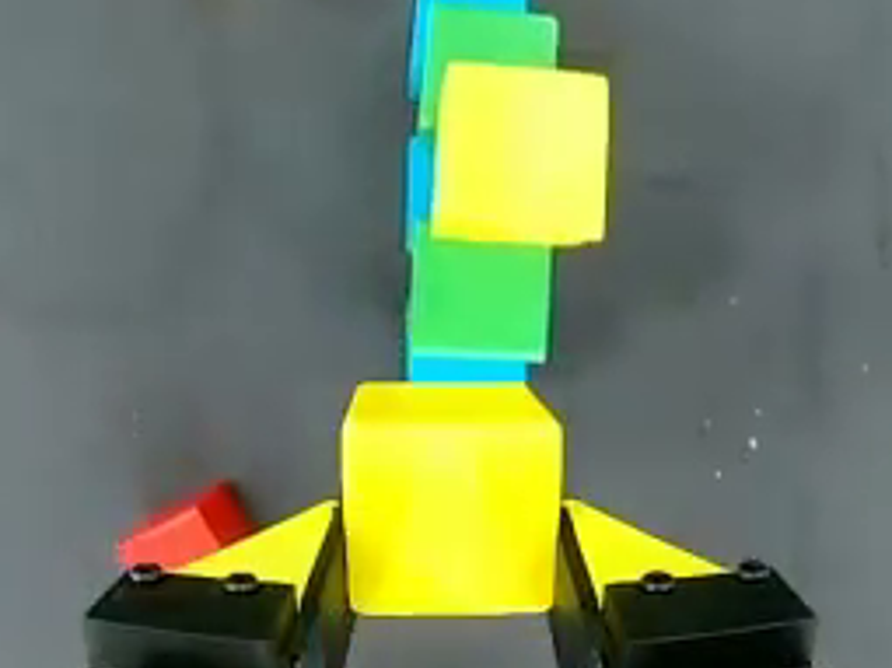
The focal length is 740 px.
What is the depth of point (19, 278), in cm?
20.3
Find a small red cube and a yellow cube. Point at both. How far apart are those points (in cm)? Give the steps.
Small red cube: at (211, 522), depth ≈ 18.1 cm
Yellow cube: at (519, 162), depth ≈ 12.8 cm
Offset across the image ≈ 11.9 cm
Depth offset = 18.1 - 12.8 = 5.3 cm
Straight-line distance = sqrt(offset across the image^2 + depth offset^2) = sqrt(11.9^2 + 5.3^2) = 13.0 cm
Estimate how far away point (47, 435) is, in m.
0.200
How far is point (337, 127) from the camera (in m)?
0.215
